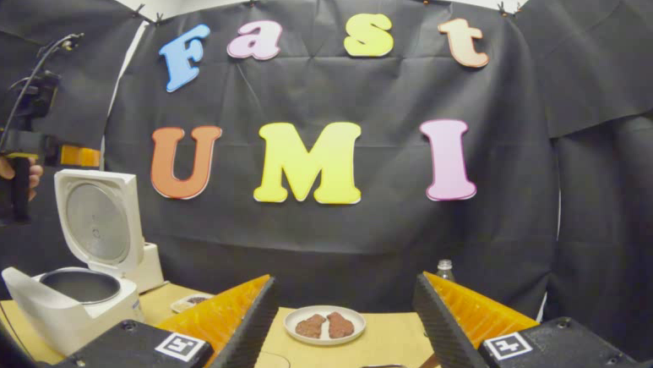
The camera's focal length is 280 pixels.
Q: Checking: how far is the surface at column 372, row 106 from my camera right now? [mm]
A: 861
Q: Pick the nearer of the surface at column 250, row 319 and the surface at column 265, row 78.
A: surface at column 250, row 319
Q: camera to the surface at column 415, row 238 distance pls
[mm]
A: 784
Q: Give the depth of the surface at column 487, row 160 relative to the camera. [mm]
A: 786
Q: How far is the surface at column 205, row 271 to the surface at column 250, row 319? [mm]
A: 867
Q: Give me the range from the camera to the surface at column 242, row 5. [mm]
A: 911
